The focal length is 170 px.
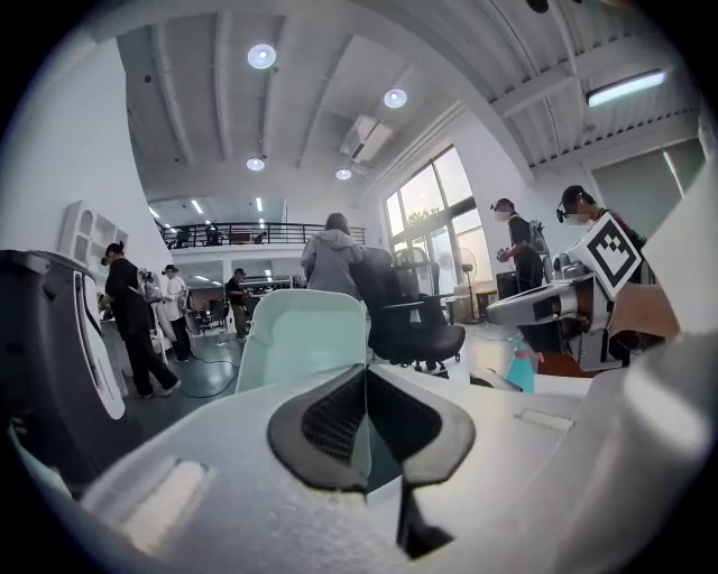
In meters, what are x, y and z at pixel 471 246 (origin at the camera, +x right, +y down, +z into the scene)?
(2.717, -0.915, 3.695)

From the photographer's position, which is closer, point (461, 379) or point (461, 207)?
point (461, 379)

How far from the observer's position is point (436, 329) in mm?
1123

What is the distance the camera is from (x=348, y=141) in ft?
13.442

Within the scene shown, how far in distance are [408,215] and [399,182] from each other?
1.277 m

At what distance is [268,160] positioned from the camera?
15.786 ft

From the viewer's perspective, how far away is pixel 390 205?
592.1 centimetres

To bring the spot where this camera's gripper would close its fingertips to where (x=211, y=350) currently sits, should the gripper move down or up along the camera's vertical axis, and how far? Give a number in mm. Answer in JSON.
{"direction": "down", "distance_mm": 1260}

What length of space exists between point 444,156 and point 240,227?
6928mm

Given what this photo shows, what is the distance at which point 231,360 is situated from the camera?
6.800 feet

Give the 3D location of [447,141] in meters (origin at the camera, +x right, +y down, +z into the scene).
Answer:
(2.392, -3.958, 3.606)

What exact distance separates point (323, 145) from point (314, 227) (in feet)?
9.529

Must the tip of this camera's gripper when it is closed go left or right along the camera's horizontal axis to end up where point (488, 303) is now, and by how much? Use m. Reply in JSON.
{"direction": "right", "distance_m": 2.558}

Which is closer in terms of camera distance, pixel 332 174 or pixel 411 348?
pixel 411 348

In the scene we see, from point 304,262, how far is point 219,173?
648.4cm

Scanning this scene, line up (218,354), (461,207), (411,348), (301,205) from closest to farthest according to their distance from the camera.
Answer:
(411,348), (218,354), (461,207), (301,205)

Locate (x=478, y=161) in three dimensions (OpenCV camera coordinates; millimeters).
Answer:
(2618, -2717, 2851)

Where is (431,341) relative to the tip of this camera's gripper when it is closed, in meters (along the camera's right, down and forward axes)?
(0.380, 0.271, 0.763)

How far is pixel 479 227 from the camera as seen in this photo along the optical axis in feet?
11.342

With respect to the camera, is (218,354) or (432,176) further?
(432,176)

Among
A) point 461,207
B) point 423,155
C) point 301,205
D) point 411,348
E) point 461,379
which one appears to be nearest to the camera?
point 411,348

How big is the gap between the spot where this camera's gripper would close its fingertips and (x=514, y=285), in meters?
3.179

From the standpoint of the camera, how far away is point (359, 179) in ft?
20.799

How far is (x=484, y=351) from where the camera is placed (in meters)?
1.608

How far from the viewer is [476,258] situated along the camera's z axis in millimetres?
3610

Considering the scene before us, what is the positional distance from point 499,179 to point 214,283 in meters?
8.740

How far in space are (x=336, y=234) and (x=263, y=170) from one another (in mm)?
6067
